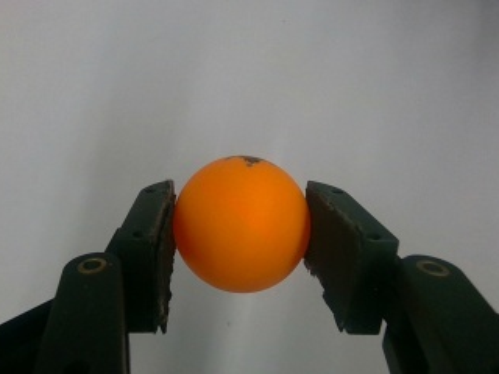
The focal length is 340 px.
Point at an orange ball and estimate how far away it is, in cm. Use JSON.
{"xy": [240, 212], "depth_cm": 7.7}
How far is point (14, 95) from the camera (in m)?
0.244
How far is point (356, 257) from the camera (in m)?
0.068
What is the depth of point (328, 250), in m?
0.081
